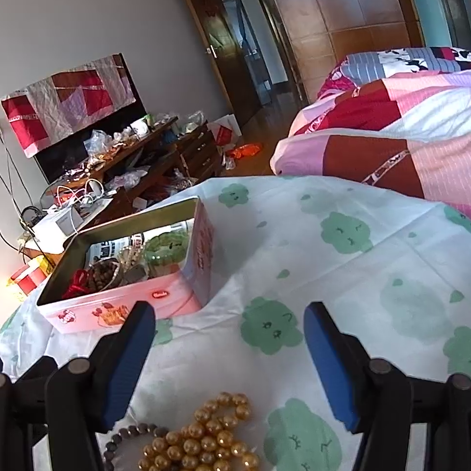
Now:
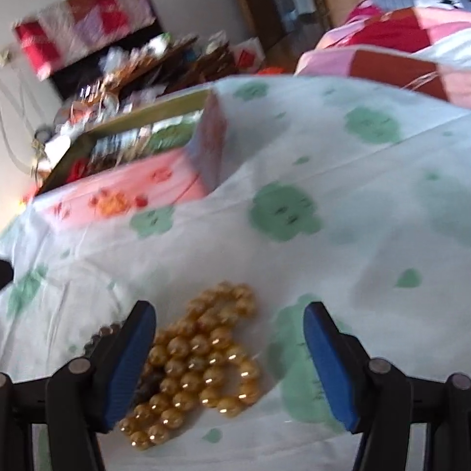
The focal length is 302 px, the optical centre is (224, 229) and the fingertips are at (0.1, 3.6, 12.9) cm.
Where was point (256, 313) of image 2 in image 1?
[251, 416]
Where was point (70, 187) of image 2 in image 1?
[75, 300]
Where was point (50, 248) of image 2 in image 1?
[56, 348]
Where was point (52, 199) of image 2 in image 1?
[57, 308]
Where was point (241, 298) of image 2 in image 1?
[239, 405]
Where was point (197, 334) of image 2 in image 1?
[206, 436]
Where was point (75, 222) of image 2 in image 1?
[79, 328]
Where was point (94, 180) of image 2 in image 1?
[98, 296]
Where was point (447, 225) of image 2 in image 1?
[411, 326]
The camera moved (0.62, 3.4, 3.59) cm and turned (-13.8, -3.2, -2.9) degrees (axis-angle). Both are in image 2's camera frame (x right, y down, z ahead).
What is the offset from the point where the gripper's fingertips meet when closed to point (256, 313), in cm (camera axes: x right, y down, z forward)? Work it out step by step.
Same point in image 1: (251, 416)
Lens distortion: too large to triangulate
Depth by eye ≈ 15.5 cm
Right of the camera = (x - centre x) · depth / focal length = (256 - 224) · 15.5 / 302 = 1.6 cm
Down from the camera = (y - centre y) · depth / focal length = (313 - 229) · 15.5 / 302 = 4.3 cm
From the fingertips = (right, down, depth) - fingertips = (1.6, 4.3, 15.5) - (0.1, 3.6, 12.9) = (1.5, 0.7, 2.6) cm
Would the fingertips close on that exact spot? no
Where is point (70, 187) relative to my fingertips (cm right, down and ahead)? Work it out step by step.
Same point in image 1: (75, 300)
Lens distortion: too large to triangulate
Depth by eye ≈ 25.2 cm
Right of the camera ≈ -14.3 cm
Down from the camera ≈ -4.0 cm
From the fingertips = (right, down, depth) - fingertips = (-14.3, -4.0, 25.2) - (0.1, 3.6, 12.9) = (-14.4, -7.6, 12.3) cm
Would the fingertips close on that exact spot? no
